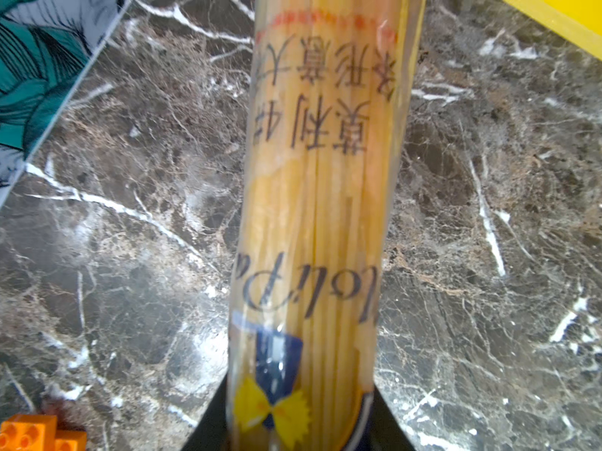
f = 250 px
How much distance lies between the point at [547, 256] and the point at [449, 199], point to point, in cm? approximately 8.1 cm
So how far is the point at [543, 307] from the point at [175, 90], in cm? approximately 32.7 cm
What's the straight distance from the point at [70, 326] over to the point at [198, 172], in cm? approximately 15.1 cm
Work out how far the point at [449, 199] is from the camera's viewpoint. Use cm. approximately 19.6 cm
